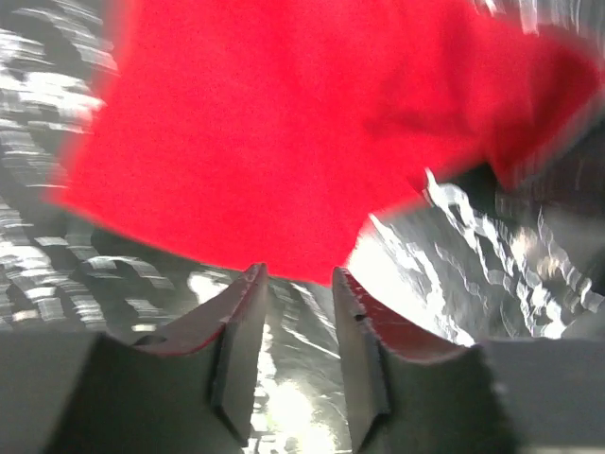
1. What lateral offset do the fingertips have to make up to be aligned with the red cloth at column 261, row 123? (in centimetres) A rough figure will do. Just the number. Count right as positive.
-3
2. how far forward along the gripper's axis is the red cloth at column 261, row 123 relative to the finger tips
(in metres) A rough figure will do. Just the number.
0.12
